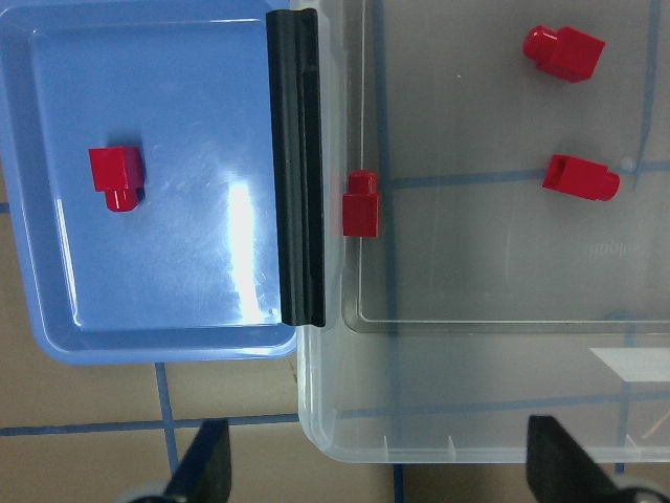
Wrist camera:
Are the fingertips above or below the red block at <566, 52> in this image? below
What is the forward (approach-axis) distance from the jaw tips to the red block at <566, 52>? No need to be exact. ~26 cm
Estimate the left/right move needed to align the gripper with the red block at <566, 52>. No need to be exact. 18 cm to the right
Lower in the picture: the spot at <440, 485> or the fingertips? the spot at <440, 485>
